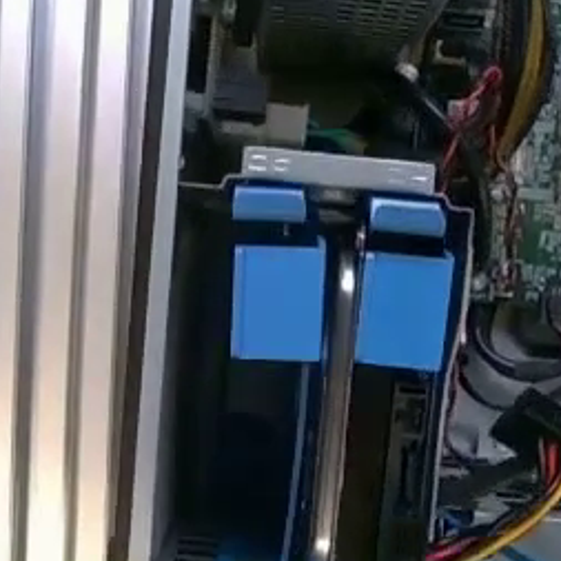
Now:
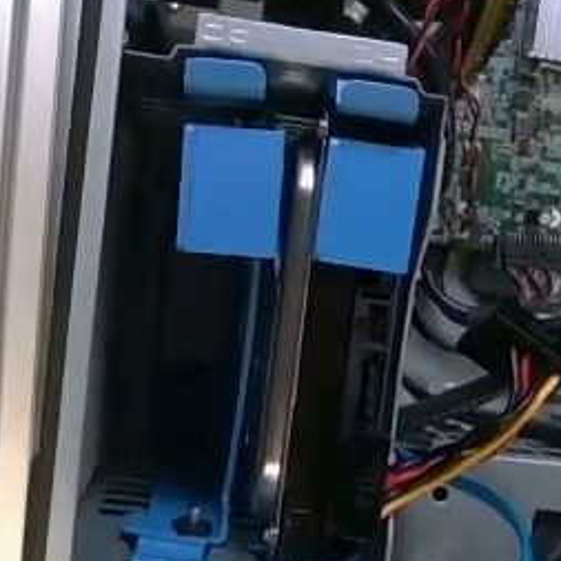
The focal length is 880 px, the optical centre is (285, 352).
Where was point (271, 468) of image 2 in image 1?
[322, 544]
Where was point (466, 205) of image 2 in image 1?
[511, 264]
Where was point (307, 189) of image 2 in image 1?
[348, 292]
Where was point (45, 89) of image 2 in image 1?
[112, 168]
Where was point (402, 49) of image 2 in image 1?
[430, 167]
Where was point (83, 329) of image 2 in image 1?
[149, 434]
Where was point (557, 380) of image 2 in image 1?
out of view
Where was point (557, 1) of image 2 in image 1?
out of view
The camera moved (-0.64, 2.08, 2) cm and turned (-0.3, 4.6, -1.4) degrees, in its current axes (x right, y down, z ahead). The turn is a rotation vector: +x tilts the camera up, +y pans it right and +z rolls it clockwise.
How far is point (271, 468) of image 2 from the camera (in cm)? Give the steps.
In image 1: (322, 544)
Lens distortion: small
Without the rotation = (322, 544) rotated by (0.3, -4.6, 1.4) degrees = (247, 539)
Shift in y = 539 - 468 = 71 px
Pixels from centre = 539 - 352 = 187 px
Depth = (focal length * move down - pixels from centre * move ahead) / shift = (880 * 2.08 - 187 * 2) / 71 = (1830.4 - 374) / 71 = 1456.4 / 71 = 20.5 cm
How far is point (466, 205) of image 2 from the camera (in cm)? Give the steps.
In image 1: (511, 264)
Lens distortion: small
Without the rotation = (511, 264) rotated by (0.3, -4.6, 1.4) degrees = (439, 265)
Shift in y = 265 - 205 = 60 px
Pixels from centre = 265 - 352 = -87 px
Depth = (focal length * move down - pixels from centre * move ahead) / shift = (880 * 2.08 - (-87) * 2) / 60 = (1830.4 - (-174)) / 60 = 2004.4 / 60 = 33.4 cm
